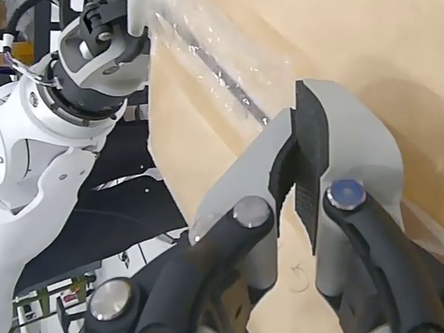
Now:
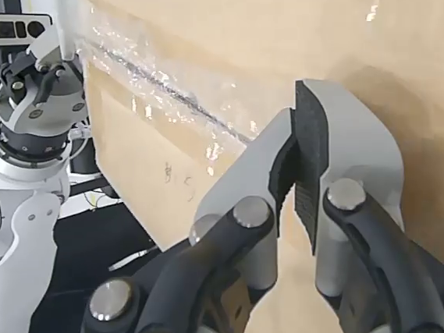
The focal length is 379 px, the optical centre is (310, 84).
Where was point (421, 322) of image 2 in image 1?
on the gripper
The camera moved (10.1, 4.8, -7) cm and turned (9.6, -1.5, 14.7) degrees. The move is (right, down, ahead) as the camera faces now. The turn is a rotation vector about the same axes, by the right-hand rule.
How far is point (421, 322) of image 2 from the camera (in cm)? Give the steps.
In image 1: it moves with the camera, so can't triangulate
Estimated depth ≈ 6.0 cm
